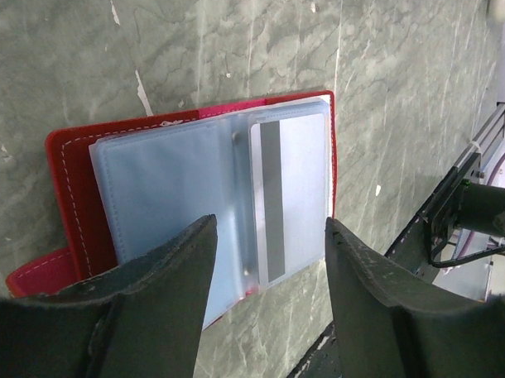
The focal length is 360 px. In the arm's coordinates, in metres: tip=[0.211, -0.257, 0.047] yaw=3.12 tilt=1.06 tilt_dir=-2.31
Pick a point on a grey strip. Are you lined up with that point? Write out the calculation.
Grey strip: pixel (269, 129)
Spot straight below the gripper: (228, 212)
Offset right in the image: about 0.021 m
Offset up in the image: about 0.037 m
Image right, in the arm's axes = (cos(yaw), sin(yaw)) = (cos(3.12), sin(3.12)) = (-1.000, 0.022)
Image up, in the arm's axes = (-sin(yaw), cos(yaw)) = (-0.022, -1.000)
Move = offset right * image right + offset up * image up = 0.021 * (-1.000, 0.022) + 0.037 * (-0.022, -1.000) = (-0.022, -0.037) m
New position = tip + move = (0.211, -0.257) + (-0.022, -0.037) = (0.189, -0.294) m
Distance to move = sqrt((-0.022)^2 + (-0.037)^2) = 0.043 m
Lined up (within 0.02 m)? 0.043 >= 0.02, so no
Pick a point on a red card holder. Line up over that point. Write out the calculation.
Red card holder: pixel (82, 260)
Spot straight below the gripper: (228, 212)
Offset right in the image: about -0.063 m
Offset up in the image: about -0.006 m
Image right, in the arm's axes = (cos(yaw), sin(yaw)) = (cos(3.12), sin(3.12)) = (-1.000, 0.022)
Image up, in the arm's axes = (-sin(yaw), cos(yaw)) = (-0.022, -1.000)
Move = offset right * image right + offset up * image up = -0.063 * (-1.000, 0.022) + (-0.006) * (-0.022, -1.000) = (0.063, 0.005) m
New position = tip + move = (0.211, -0.257) + (0.063, 0.005) = (0.274, -0.252) m
Distance to move = sqrt(0.063^2 + 0.005^2) = 0.063 m
Lined up before moving (within 0.02 m)? 0.063 >= 0.02, so no
